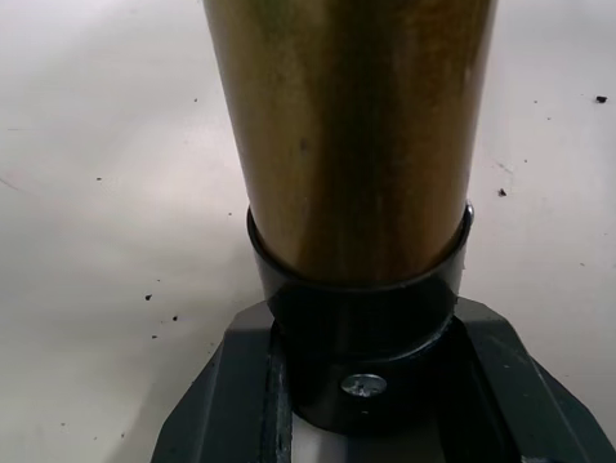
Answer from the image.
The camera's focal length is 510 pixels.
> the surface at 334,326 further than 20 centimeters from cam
no
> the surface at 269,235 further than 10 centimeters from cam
no
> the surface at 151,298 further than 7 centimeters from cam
yes
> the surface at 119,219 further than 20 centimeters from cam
no
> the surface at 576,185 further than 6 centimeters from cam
yes
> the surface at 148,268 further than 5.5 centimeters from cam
yes
